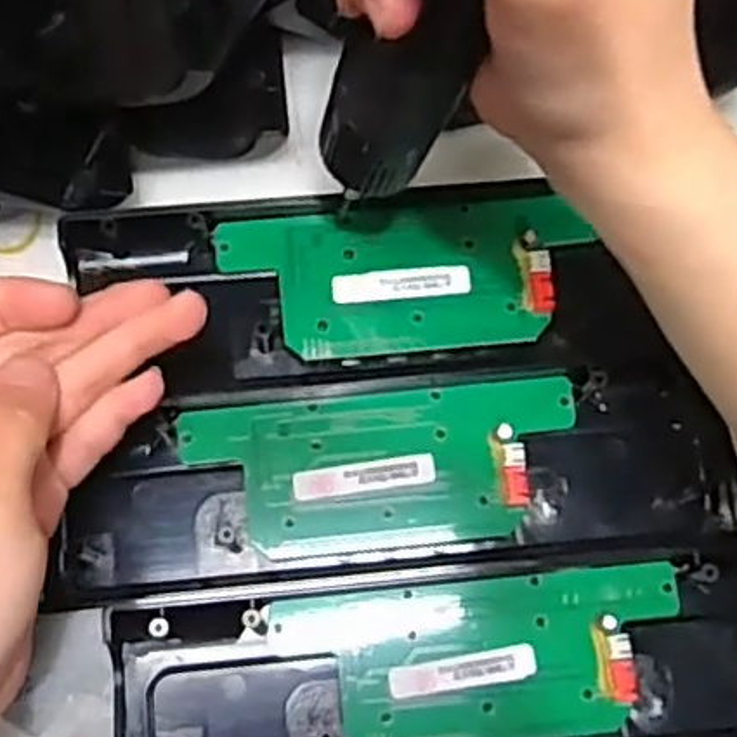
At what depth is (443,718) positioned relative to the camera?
0.31 meters

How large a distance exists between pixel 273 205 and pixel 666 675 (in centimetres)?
21.5

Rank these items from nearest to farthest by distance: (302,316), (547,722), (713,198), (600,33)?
(600,33) → (713,198) → (547,722) → (302,316)

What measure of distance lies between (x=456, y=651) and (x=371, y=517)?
53mm

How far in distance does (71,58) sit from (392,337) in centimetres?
14.3

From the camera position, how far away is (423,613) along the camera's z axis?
324 mm

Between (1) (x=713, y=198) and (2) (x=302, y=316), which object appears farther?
(2) (x=302, y=316)

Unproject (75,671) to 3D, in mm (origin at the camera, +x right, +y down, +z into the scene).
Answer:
(-101, 105, 323)

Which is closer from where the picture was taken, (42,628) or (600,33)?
(600,33)

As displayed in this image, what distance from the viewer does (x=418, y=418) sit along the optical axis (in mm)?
344

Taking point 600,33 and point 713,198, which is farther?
point 713,198

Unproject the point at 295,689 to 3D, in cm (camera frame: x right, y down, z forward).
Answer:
(-2.5, 10.9, 32.0)

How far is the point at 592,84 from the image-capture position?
21.5 centimetres

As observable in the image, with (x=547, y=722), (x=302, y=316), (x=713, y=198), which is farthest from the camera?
(x=302, y=316)

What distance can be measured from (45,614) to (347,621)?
0.10m

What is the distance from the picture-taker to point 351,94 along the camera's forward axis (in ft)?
0.91

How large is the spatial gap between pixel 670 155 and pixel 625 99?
0.058ft

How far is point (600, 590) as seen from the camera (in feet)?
1.08

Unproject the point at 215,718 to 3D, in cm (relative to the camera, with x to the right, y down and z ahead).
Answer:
(-5.2, 11.9, 31.7)

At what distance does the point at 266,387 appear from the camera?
35.3 centimetres

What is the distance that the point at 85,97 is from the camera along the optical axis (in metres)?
0.34

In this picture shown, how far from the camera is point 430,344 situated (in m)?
0.35

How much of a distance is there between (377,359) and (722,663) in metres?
0.16
